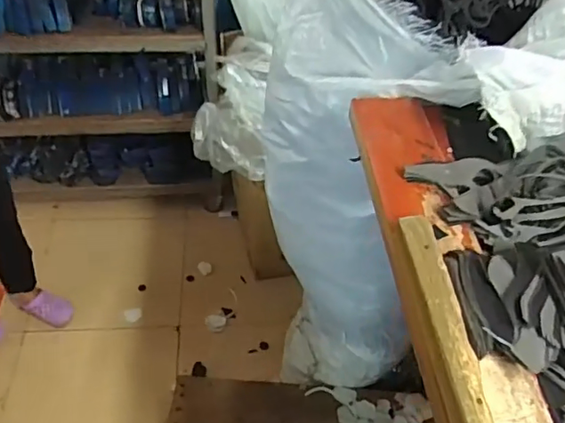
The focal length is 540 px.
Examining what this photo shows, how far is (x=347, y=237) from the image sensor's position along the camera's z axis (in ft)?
4.10

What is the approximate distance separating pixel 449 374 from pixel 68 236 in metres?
1.82

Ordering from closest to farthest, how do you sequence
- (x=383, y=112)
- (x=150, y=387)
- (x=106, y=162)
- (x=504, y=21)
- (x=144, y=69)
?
1. (x=383, y=112)
2. (x=504, y=21)
3. (x=150, y=387)
4. (x=144, y=69)
5. (x=106, y=162)

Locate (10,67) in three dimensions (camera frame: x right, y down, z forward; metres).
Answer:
(-0.973, -0.498, 2.001)

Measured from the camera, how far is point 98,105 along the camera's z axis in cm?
189.1

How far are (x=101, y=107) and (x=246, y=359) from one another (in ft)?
3.24

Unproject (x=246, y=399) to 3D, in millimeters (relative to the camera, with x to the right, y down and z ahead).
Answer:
(-102, 529, 1449)

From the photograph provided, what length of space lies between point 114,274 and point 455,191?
1458mm

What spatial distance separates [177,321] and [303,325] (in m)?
0.48

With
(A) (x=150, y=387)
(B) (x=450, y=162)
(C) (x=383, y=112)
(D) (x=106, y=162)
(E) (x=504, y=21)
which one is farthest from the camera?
(D) (x=106, y=162)

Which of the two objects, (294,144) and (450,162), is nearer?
(450,162)

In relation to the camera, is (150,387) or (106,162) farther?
(106,162)

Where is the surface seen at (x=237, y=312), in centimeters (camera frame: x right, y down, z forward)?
(-16.0, 36.2, 185.9)

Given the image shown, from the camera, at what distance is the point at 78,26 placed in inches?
65.27

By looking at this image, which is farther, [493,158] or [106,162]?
[106,162]

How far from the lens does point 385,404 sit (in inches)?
58.39

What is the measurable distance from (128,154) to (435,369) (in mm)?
1706

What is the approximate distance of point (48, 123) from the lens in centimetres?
187.6

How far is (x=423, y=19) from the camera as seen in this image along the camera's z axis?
0.92 m

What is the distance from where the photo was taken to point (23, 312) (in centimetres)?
171.8

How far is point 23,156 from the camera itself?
201.5 centimetres

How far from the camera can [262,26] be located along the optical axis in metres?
1.73

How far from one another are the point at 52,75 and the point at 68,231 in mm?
575
